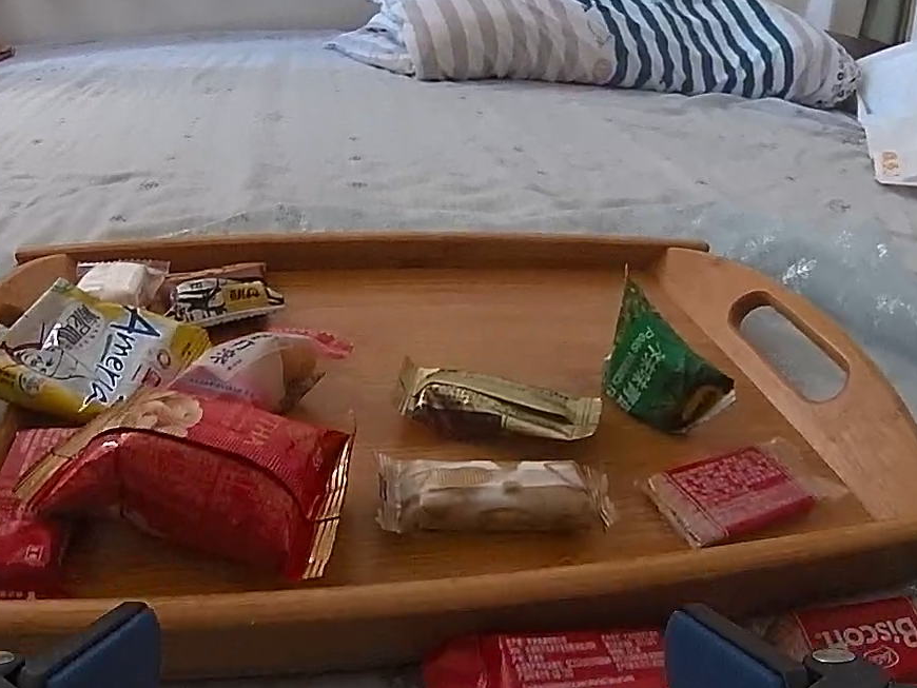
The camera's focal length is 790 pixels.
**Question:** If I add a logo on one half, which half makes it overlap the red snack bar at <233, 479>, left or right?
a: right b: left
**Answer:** b: left

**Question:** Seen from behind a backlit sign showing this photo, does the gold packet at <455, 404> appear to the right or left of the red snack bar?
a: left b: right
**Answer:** a: left

